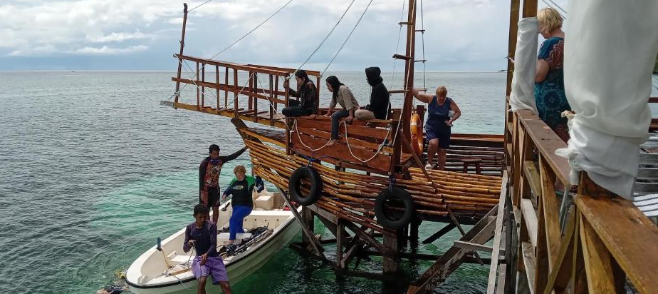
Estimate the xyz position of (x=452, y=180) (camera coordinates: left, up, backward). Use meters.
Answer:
(-2.31, -0.63, -9.89)

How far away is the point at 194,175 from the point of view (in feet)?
84.0

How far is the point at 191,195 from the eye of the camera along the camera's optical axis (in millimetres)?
21691

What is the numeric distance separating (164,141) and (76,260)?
23.7 metres

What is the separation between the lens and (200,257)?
373 inches

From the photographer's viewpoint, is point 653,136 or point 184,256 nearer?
point 653,136

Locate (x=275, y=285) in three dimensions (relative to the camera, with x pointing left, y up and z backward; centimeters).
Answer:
(123, -318, -1219)

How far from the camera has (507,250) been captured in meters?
6.70

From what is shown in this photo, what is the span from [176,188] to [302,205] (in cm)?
1399

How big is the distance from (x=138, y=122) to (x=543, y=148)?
168 feet

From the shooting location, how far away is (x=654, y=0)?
1.88 metres

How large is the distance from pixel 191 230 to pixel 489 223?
4.89m

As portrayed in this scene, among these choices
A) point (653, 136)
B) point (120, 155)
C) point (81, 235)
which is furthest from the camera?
point (120, 155)

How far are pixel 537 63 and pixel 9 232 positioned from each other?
17005 mm

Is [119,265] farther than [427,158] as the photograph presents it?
Yes

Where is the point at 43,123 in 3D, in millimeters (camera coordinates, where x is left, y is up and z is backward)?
(25743, 2091, -48223)

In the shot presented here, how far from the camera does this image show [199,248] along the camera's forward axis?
30.6 feet

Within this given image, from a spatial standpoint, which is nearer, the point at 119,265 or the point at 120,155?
the point at 119,265

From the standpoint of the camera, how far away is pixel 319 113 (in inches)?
460

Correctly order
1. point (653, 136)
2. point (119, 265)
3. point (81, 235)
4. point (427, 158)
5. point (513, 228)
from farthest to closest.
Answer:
point (81, 235), point (119, 265), point (427, 158), point (513, 228), point (653, 136)

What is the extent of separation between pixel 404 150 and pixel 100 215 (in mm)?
12999

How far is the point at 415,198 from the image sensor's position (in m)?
9.49

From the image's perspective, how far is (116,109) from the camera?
214ft
